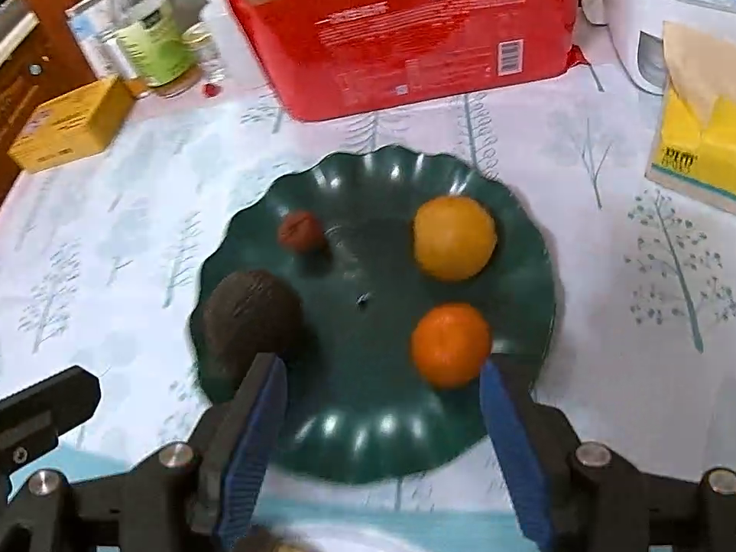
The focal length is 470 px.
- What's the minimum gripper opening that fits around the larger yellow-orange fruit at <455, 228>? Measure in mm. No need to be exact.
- 51 millimetres
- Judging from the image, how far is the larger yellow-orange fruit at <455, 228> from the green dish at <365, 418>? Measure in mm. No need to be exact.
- 125 millimetres
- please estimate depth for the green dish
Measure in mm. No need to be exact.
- 264 millimetres
